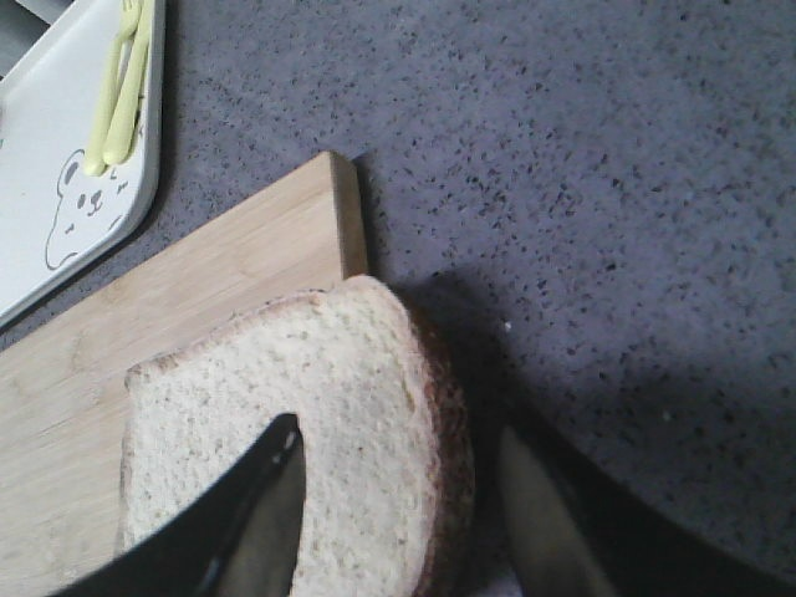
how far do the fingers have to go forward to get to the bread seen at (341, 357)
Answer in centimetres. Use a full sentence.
Looking down the gripper's axis, the fingertips are behind the bread seen at (341, 357) by 6.4 cm.

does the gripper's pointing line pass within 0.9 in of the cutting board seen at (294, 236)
no

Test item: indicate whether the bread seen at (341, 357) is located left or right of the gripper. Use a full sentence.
To bring the tool in line with the bread seen at (341, 357), nudge it left.

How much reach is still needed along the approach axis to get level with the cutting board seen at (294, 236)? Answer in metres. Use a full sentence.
The fingertips would come level with the cutting board seen at (294, 236) after a forward move of 0.132 m.

